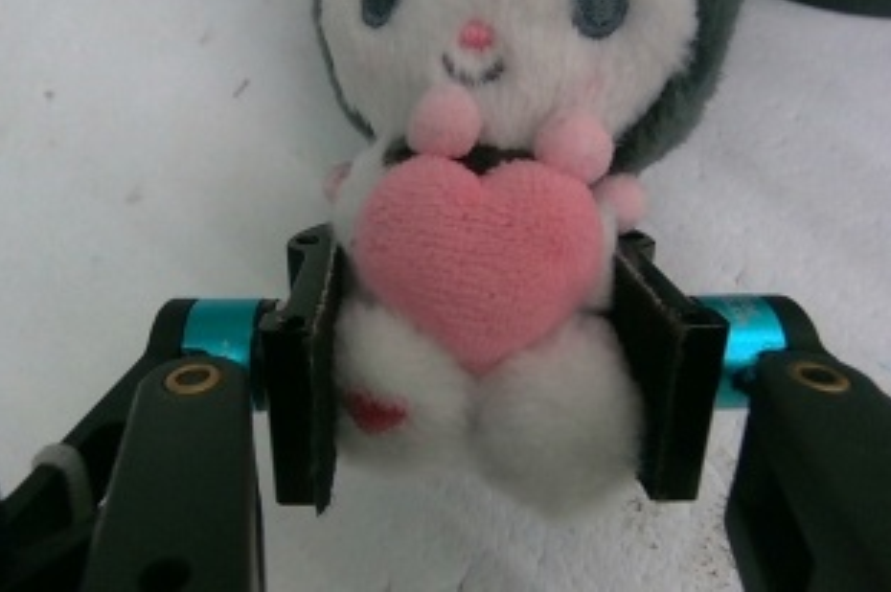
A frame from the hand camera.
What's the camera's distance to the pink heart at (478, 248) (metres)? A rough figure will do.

Approximately 0.08 metres.

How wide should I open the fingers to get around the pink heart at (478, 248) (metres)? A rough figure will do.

Approximately 0.03 metres.

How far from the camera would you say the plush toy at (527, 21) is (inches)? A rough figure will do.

Approximately 3 inches.

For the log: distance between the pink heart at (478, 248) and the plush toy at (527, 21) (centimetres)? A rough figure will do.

Approximately 3 centimetres.

